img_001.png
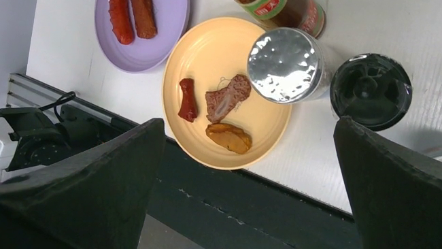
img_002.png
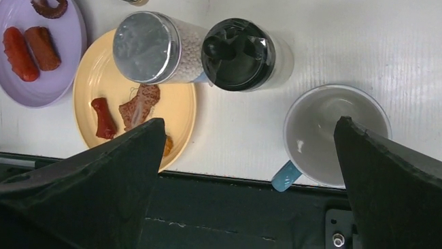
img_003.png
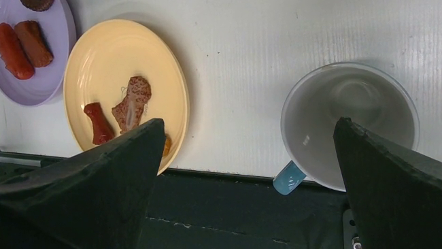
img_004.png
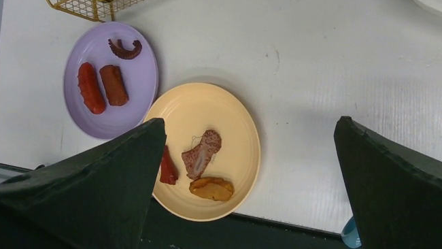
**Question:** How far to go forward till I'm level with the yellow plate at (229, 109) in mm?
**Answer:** 171 mm

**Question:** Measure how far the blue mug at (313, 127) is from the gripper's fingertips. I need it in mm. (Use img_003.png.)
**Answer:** 91 mm

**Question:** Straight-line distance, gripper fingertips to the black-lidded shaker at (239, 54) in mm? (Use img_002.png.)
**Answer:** 102 mm

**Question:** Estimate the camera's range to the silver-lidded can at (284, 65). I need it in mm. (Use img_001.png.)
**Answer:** 217 mm

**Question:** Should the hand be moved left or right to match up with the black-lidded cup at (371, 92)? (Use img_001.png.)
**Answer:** Right

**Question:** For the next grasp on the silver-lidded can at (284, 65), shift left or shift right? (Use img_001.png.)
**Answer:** Right

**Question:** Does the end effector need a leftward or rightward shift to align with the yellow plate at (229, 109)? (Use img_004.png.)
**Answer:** Left

